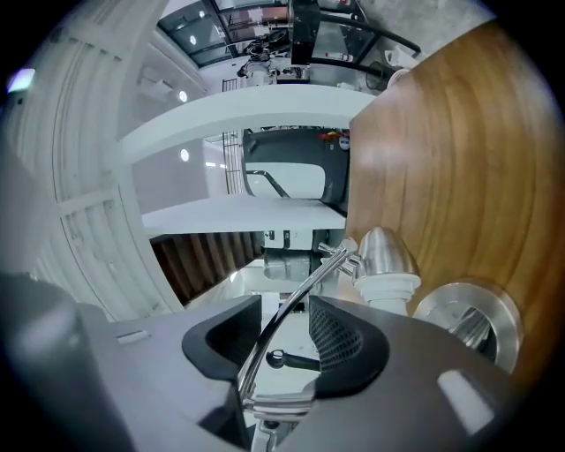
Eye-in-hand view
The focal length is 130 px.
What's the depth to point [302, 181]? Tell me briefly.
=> 1183 millimetres or so.
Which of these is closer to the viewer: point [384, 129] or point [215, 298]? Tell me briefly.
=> Point [384, 129], I think.
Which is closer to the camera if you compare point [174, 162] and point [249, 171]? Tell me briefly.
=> Looks like point [249, 171].
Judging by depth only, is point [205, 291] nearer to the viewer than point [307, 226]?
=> no
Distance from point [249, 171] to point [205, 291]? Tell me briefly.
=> Roughly 2203 millimetres.
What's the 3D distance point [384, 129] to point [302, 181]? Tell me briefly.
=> My estimate is 1035 millimetres.
